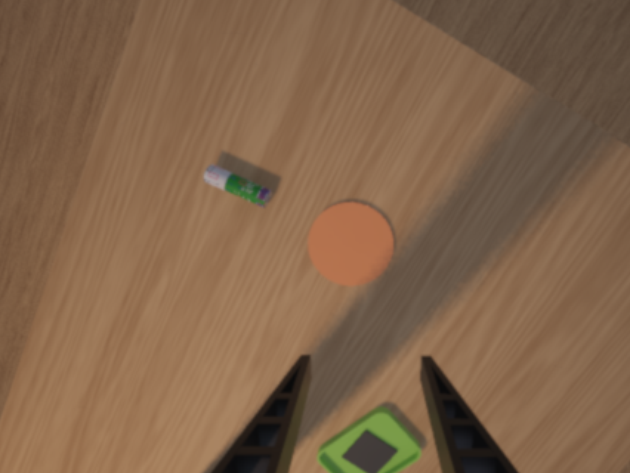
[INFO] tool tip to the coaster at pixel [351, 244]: 0.26 m
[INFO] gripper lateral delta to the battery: 0.14 m to the left
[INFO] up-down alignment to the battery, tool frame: 0.06 m up
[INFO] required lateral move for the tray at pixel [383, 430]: right
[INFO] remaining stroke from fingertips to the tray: 0.25 m
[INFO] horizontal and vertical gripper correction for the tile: 0.00 m to the right; 0.30 m down
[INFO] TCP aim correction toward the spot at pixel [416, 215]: 0.06 m to the right; 0.02 m up
